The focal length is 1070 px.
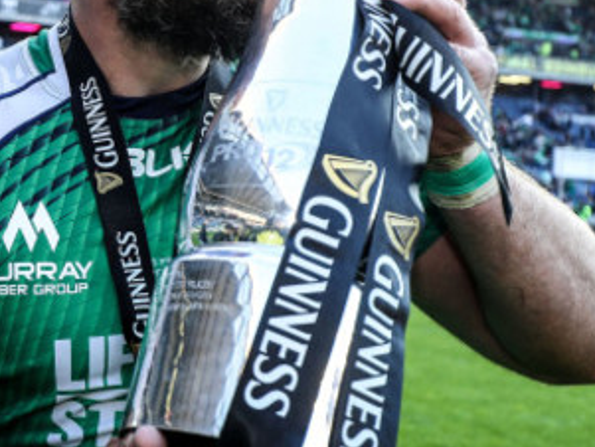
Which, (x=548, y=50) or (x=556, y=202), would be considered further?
(x=548, y=50)

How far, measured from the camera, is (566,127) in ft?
139

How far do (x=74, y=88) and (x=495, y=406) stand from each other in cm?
662

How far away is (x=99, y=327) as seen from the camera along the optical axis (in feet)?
5.01

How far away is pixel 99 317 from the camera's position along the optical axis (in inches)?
60.2

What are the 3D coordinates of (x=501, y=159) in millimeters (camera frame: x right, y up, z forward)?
(248, 79, 1339)

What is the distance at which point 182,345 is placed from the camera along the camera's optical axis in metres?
1.02

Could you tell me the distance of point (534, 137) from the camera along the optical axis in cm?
4021

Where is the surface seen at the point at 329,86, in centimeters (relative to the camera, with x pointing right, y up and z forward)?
(3, 14, 112)

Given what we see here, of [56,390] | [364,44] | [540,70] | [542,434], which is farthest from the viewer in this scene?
[540,70]

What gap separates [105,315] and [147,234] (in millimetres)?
134

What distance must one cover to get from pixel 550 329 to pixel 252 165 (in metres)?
0.70

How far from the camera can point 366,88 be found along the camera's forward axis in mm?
1137

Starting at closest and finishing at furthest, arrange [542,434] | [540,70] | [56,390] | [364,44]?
1. [364,44]
2. [56,390]
3. [542,434]
4. [540,70]

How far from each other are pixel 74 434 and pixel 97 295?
0.65 ft

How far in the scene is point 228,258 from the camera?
1056 mm

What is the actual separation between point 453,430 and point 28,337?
577 cm

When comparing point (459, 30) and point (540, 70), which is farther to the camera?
point (540, 70)

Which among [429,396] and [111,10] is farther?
[429,396]

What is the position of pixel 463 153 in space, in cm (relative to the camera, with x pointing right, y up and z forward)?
(20, 8, 131)

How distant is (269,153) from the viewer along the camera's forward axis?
109 cm

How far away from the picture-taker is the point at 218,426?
38.4 inches

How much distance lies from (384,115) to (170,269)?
0.28m
